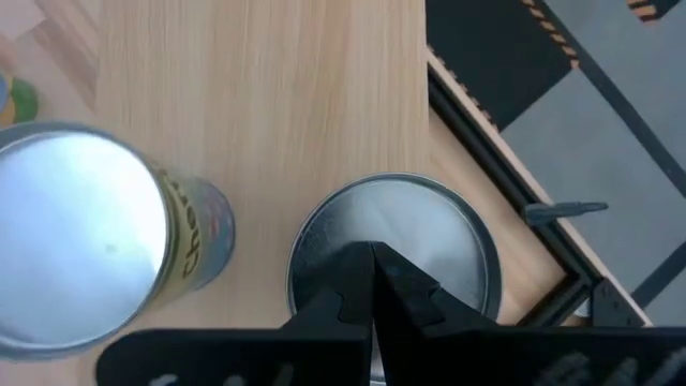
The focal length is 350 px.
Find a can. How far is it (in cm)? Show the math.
Pixel: (118, 228)
Opposite edges: (117, 140), (117, 330)
Size in pixels = 330 - 140 = 190 px
True size ≈ 5.8 cm
Depth = focal length · true size / size in pixels = 350 · 5.8 / 190 = 10.7 cm
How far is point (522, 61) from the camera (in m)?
1.264
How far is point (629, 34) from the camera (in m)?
1.340
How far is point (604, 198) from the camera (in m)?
1.254
